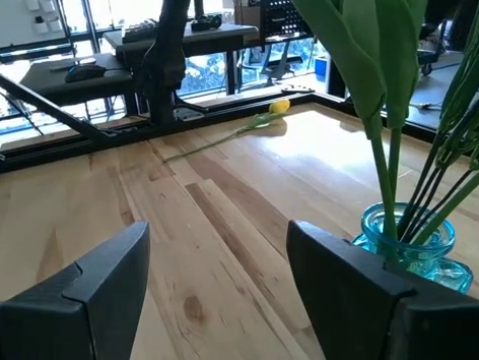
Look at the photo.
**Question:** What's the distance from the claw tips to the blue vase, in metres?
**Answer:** 0.137m

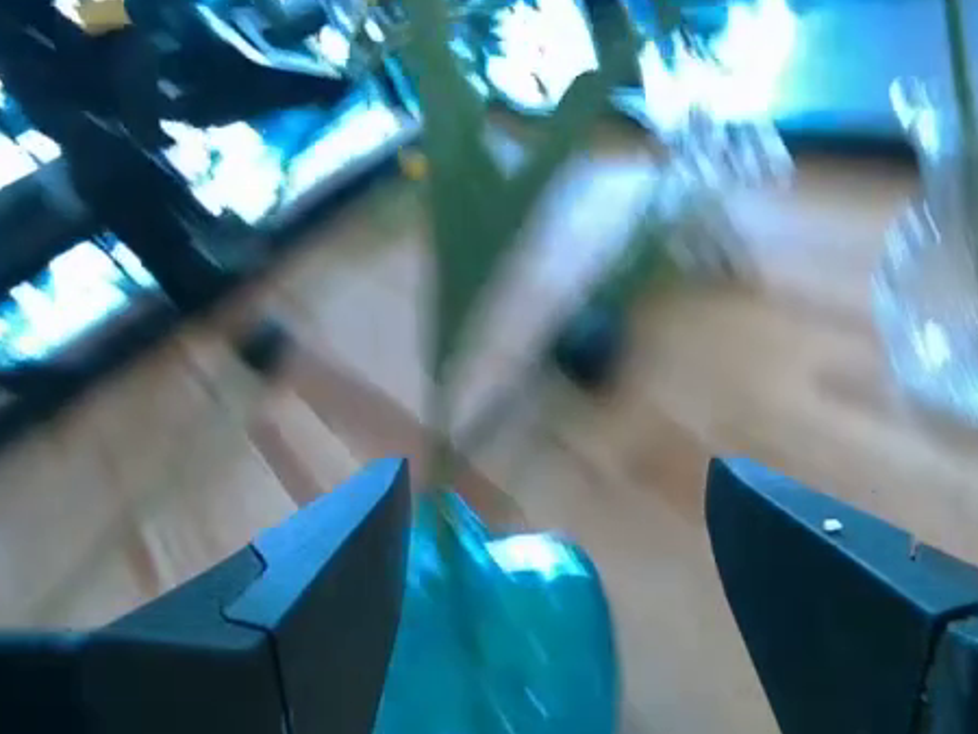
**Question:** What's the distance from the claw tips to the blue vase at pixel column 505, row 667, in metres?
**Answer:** 0.126m

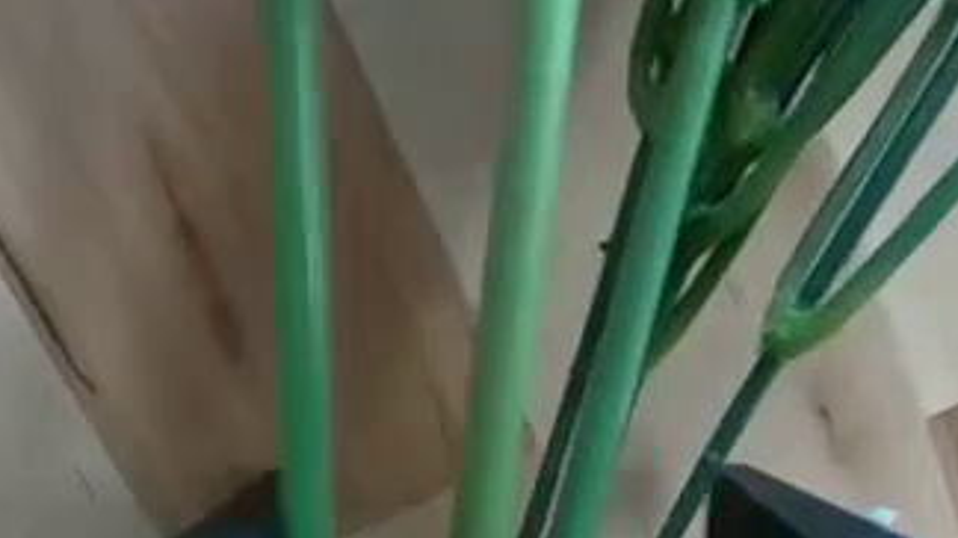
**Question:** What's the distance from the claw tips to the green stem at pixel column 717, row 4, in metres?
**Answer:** 0.058m

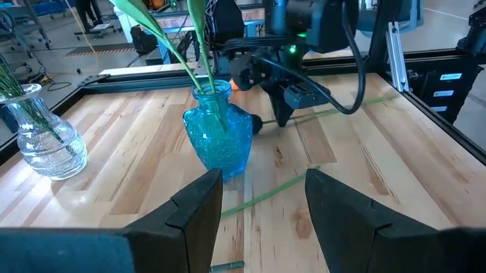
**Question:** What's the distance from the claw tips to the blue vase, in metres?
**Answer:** 0.187m

